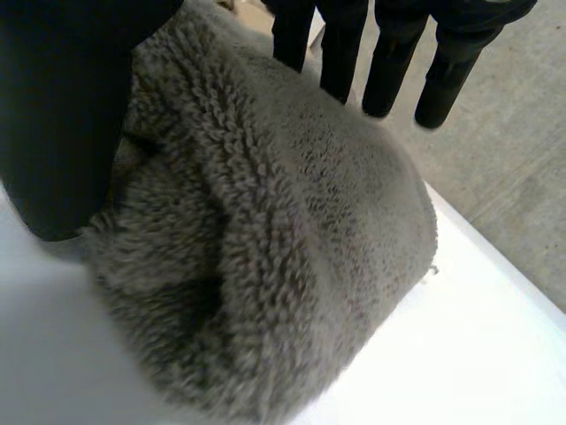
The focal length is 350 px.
I want to know how far point (x=507, y=147) is from the camera. Answer in cm. Answer in a sentence.
=> I'd estimate 60.2 centimeters.
I want to know how far point (x=500, y=224) is from the camera. Answer in cm. Answer in a sentence.
=> I'd estimate 60.2 centimeters.
I want to know how far point (x=14, y=291) is from the camera. Answer in cm. Answer in a sentence.
=> I'd estimate 10.8 centimeters.
I want to know how far point (x=422, y=62) is from the camera. Answer in cm. Answer in a sentence.
=> I'd estimate 70.8 centimeters.
I want to know how far point (x=508, y=257) is from the camera. Answer in cm. Answer in a sentence.
=> I'd estimate 59.1 centimeters.
